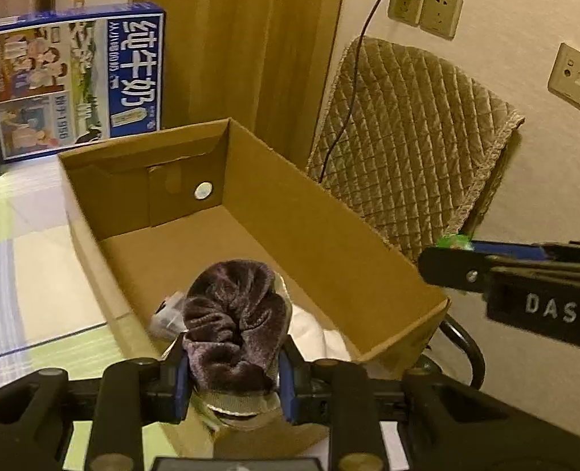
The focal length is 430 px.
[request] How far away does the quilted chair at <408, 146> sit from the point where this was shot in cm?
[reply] 79.4cm
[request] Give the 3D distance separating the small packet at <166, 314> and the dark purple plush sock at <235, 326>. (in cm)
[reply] 26.6cm
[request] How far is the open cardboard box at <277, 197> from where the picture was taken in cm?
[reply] 46.3cm
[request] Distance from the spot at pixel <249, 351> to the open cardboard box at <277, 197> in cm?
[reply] 34.5cm
